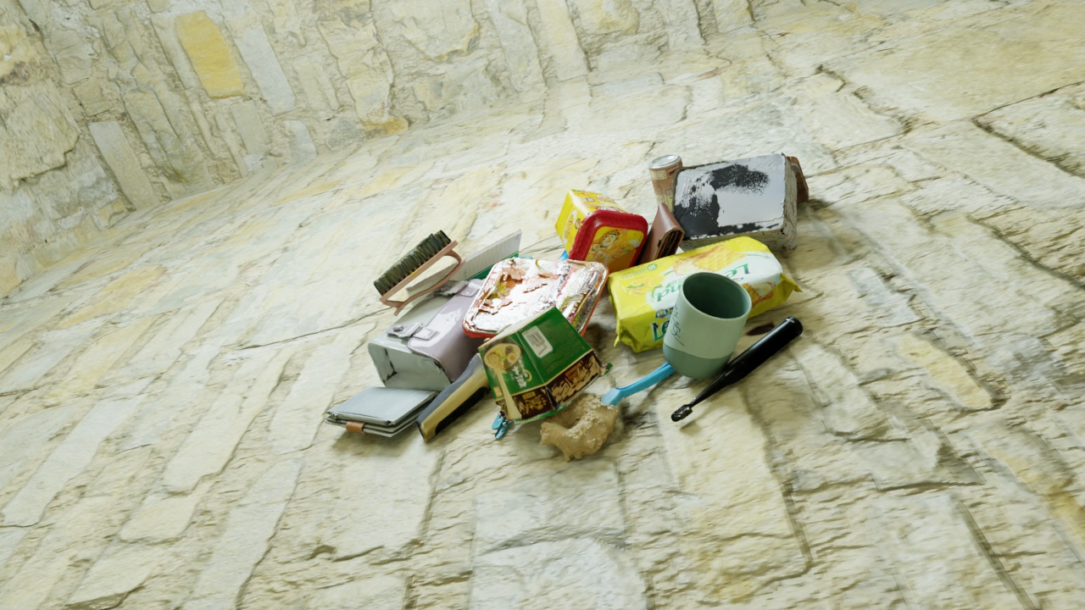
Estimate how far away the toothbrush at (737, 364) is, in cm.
90.4
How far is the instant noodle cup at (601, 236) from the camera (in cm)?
120.2
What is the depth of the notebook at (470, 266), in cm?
130.7
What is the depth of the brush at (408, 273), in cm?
119.4
